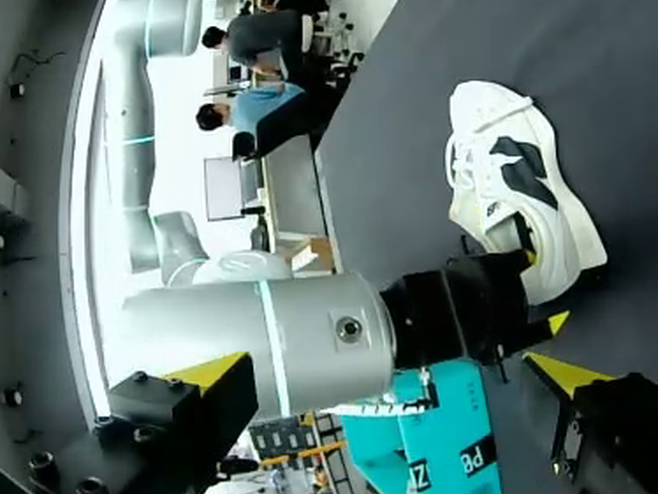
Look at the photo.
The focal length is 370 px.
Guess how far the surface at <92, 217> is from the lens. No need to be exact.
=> 10 ft
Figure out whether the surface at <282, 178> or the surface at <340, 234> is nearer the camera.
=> The surface at <340, 234>
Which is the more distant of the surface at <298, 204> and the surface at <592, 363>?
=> The surface at <298, 204>
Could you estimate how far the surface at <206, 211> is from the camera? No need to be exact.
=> 11 ft
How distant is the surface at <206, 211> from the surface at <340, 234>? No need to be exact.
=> 8 ft
